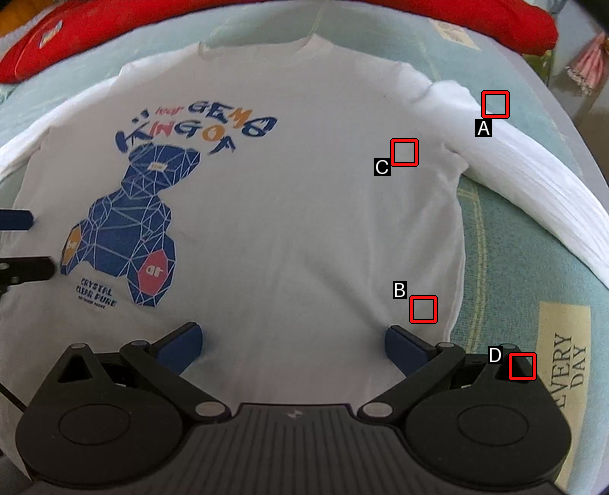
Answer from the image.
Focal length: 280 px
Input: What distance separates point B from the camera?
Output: 0.136m
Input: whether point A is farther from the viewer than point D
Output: yes
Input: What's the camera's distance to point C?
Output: 0.177m
